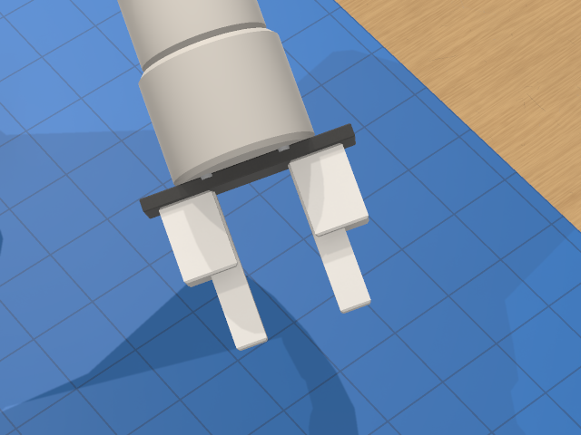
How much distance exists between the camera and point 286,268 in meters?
1.043

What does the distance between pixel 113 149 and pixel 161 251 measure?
67 mm

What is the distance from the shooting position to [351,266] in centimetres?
88.2

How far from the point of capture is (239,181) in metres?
0.892

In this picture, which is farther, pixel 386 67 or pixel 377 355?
pixel 386 67

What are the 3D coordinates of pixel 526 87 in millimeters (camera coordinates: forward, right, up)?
(2171, 239, 132)

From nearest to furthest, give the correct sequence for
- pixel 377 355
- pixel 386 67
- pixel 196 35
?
pixel 196 35 < pixel 377 355 < pixel 386 67

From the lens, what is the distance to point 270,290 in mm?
1035

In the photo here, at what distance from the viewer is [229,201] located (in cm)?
106.4

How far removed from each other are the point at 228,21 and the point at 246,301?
11.6 cm

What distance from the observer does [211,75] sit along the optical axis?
868 millimetres

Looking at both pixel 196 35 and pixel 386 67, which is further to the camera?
pixel 386 67

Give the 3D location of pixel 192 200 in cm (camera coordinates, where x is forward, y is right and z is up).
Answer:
(88.4, -4.1, 0.7)

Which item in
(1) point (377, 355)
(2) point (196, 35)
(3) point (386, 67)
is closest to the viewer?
(2) point (196, 35)

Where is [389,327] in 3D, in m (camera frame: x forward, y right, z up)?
(1.026, 0.048, -0.053)

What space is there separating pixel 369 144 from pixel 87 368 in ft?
0.629

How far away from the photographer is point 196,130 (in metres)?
0.869

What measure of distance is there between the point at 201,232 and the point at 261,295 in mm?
156

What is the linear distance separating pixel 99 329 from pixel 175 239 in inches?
5.91

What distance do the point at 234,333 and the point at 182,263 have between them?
0.119ft

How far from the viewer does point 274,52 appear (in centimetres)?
88.4

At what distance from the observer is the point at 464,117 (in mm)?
2146

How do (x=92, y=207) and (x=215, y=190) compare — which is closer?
(x=215, y=190)
